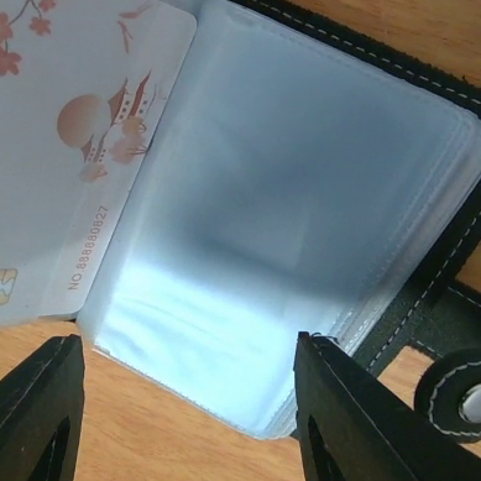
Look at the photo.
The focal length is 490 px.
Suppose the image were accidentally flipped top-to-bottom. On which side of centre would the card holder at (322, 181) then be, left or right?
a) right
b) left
a) right
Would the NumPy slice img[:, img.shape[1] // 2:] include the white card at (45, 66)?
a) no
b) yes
a) no
